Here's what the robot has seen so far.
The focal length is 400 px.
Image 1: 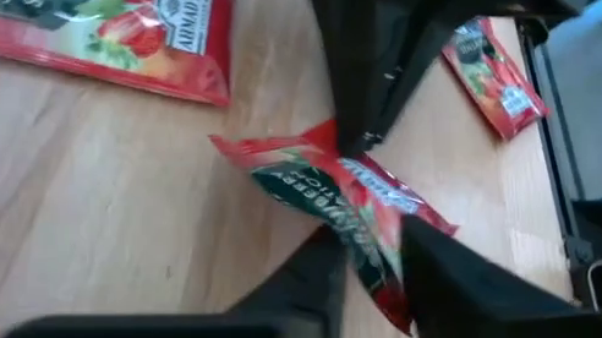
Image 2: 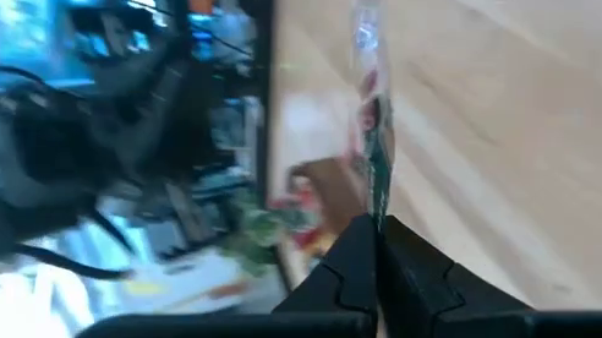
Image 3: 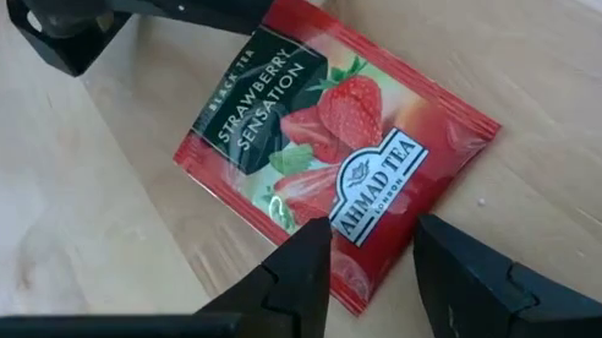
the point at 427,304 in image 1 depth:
0.08 m.
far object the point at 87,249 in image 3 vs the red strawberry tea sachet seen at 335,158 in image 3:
The point at 87,249 in image 3.
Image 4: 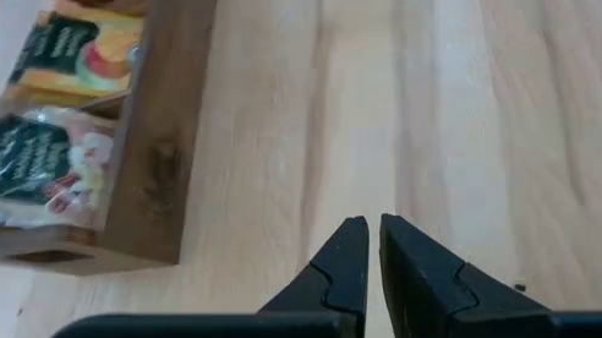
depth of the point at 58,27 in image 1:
0.12 m.
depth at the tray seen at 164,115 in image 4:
0.23 m.
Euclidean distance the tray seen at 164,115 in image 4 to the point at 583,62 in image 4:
0.21 m.
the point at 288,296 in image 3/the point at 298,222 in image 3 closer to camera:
The point at 288,296 in image 3.
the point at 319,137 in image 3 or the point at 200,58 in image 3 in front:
The point at 319,137 in image 3.
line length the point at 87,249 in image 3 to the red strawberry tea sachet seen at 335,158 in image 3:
0.09 m.
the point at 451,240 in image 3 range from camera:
0.08 m.
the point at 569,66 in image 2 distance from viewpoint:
0.19 m.
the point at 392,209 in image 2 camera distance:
0.40 m.
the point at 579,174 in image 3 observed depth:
0.08 m.
